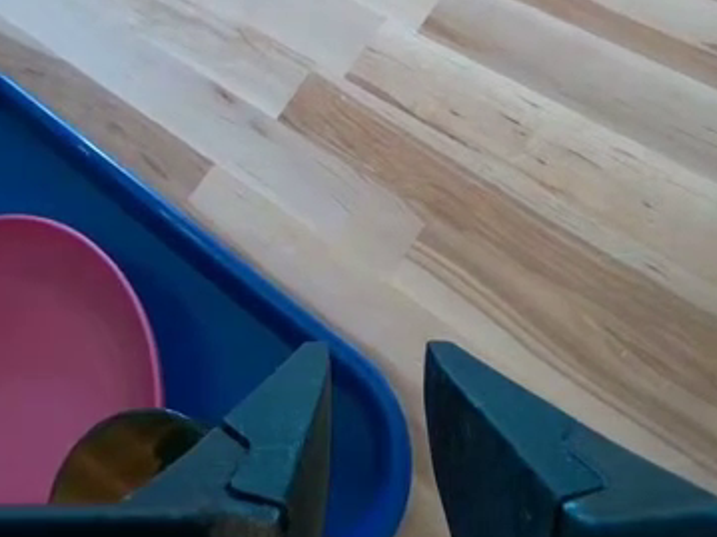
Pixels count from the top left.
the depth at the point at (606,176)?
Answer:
Depth: 34.4 centimetres.
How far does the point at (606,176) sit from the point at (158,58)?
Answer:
roughly 30.1 centimetres
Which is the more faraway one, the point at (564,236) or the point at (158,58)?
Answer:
The point at (158,58) is further.
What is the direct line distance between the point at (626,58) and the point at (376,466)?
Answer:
roughly 25.3 centimetres
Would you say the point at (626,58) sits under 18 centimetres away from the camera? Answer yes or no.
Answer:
No
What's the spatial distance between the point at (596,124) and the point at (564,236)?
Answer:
I get 6.4 centimetres.
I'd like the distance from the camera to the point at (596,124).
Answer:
Looks like 35.1 centimetres.
